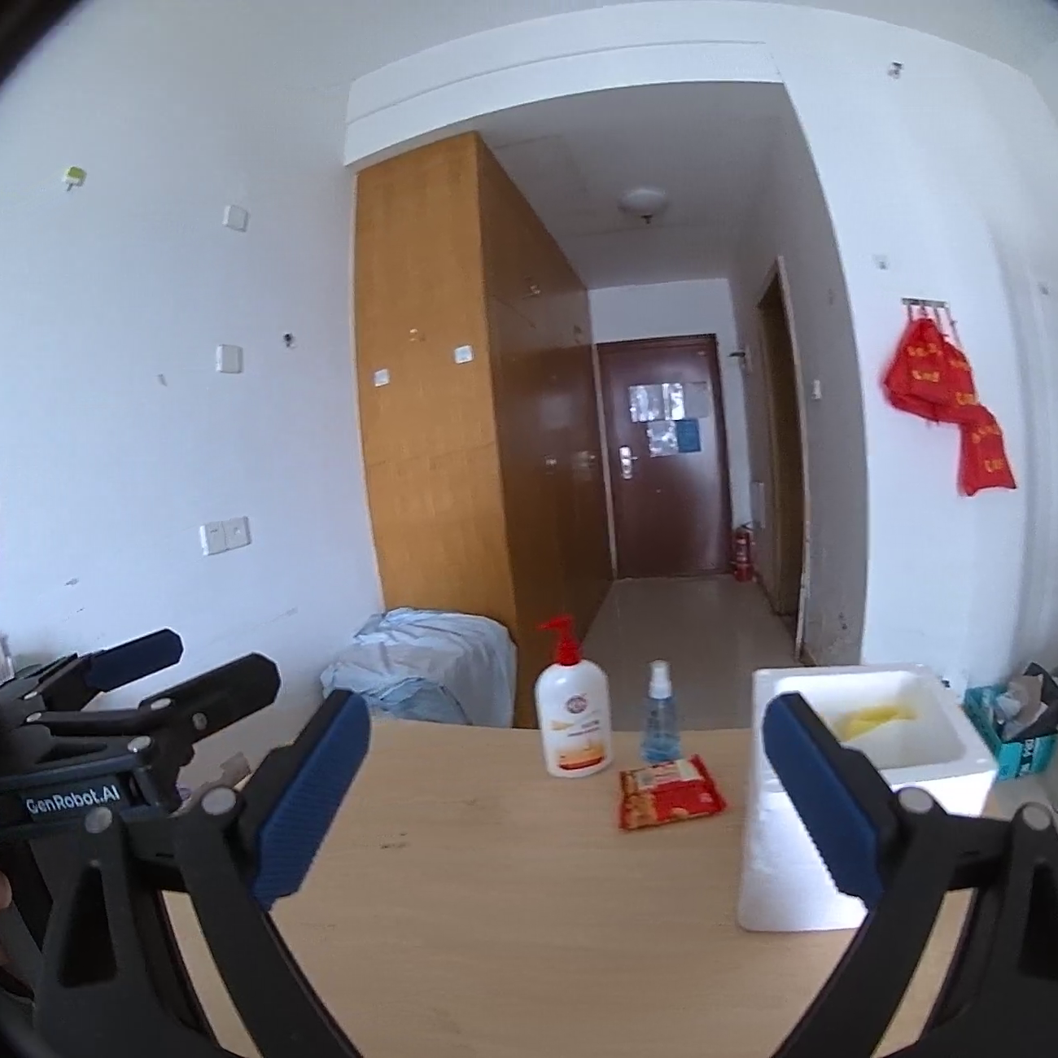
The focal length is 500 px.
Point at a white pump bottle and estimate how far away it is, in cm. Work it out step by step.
Location: (573, 725)
Edges: (535, 698), (609, 693)
Size in pixels = √((609 - 535)² + (698 - 693)²) = 74 px
Actual size ≈ 8.2 cm
Depth = focal length × actual size / size in pixels = 500 × 8.2 / 74 = 55.4 cm
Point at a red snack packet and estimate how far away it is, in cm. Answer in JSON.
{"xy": [671, 792], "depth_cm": 47.0}
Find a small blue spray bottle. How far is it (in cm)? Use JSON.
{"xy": [658, 721], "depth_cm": 54.7}
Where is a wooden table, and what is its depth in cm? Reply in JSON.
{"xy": [483, 896], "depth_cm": 36.9}
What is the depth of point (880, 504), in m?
1.383
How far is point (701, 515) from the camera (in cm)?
405.7
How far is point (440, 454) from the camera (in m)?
1.786
